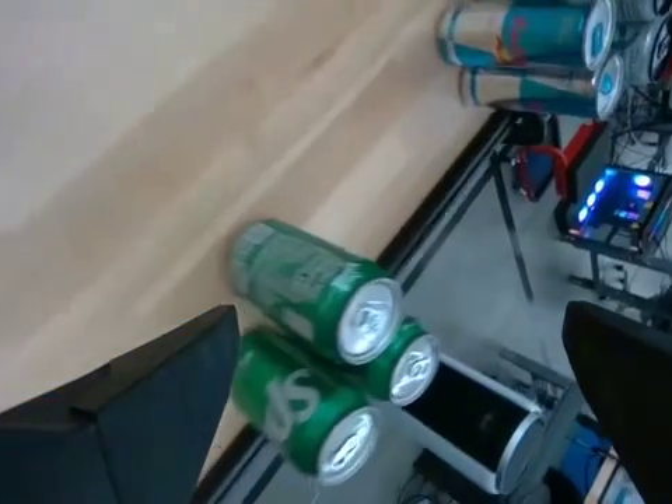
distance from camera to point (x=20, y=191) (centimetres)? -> Roughly 23.9 centimetres
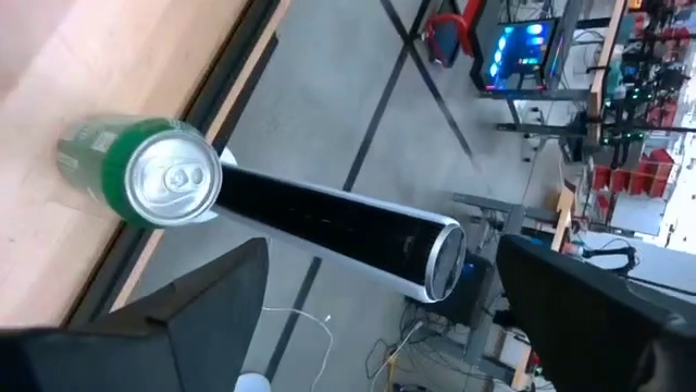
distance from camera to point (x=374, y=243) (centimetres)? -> Roughly 70.7 centimetres
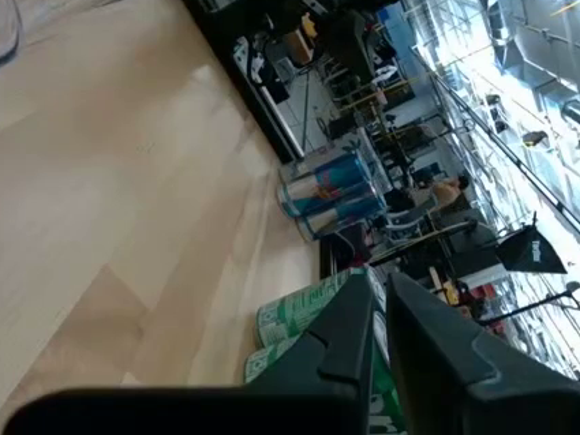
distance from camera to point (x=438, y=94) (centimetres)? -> Roughly 447.1 centimetres
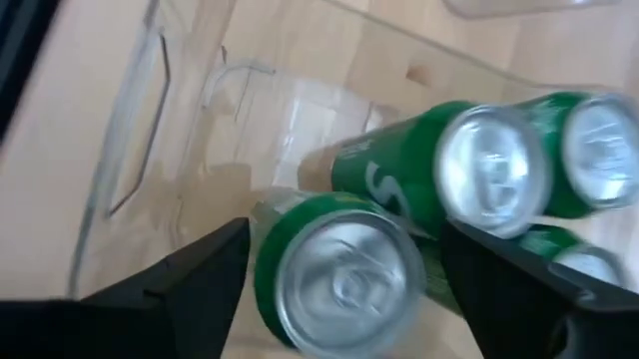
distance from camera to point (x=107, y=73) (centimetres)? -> Roughly 20.9 centimetres
